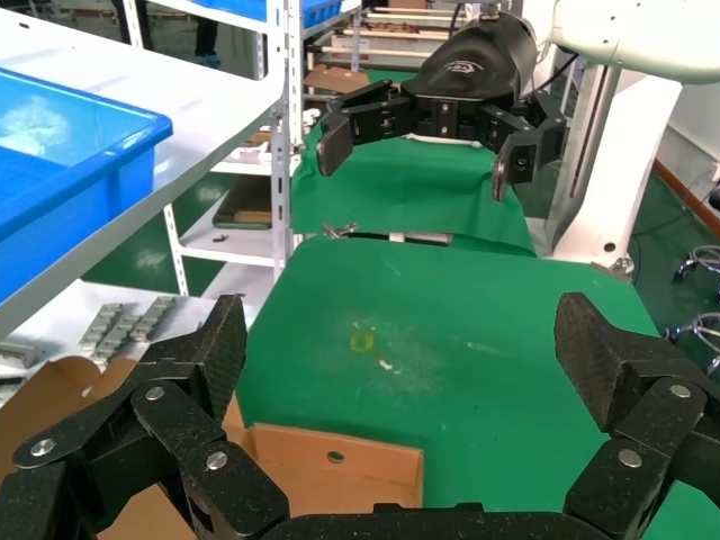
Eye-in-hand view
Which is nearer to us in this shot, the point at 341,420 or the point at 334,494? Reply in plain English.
The point at 334,494 is in front.
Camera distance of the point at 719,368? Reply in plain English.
Close to 188.7 cm.
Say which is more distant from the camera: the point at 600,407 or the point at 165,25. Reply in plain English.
Farther: the point at 165,25
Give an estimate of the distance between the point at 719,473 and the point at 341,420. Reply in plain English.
Approximately 50.8 cm.
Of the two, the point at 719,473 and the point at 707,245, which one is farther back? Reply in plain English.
The point at 707,245 sits farther back.
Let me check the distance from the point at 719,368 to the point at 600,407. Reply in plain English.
Best guess: 224.4 cm.
